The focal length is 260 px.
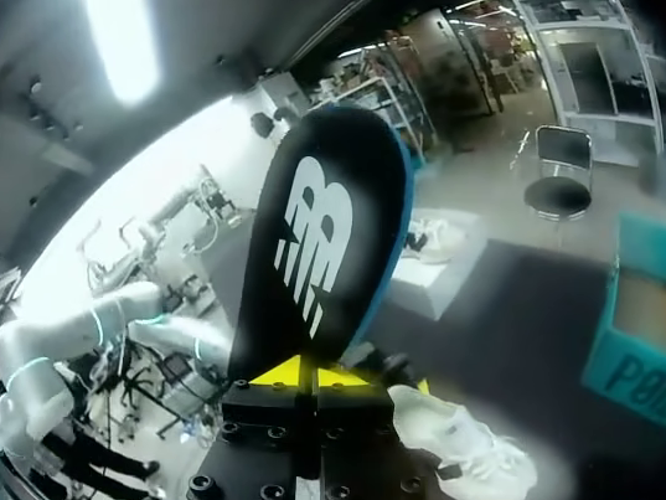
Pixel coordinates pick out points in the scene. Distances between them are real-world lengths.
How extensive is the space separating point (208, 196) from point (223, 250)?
58.4 cm

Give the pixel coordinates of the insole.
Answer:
(318, 227)

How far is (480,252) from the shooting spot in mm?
617

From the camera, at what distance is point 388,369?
435 millimetres

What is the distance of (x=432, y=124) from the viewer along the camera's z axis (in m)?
3.15

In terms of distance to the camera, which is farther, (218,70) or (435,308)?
(218,70)

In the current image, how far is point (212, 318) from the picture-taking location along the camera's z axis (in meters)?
2.88

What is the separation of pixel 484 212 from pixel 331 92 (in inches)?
120.51

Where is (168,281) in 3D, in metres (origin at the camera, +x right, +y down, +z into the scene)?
(-2.725, 0.495, 3.709)

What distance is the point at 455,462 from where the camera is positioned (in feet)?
0.74

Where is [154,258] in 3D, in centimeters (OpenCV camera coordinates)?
(-112.4, 4.5, 138.0)

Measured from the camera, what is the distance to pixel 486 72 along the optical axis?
3462 millimetres

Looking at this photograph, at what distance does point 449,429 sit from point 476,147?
12.709 ft

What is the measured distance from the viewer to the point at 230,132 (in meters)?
4.12

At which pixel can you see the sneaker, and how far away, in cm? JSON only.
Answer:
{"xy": [464, 449], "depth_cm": 22.9}

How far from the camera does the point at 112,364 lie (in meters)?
1.28

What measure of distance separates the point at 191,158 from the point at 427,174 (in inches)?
144.77

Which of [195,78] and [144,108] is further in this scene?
[195,78]

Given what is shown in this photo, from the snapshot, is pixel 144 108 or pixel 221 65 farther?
pixel 221 65
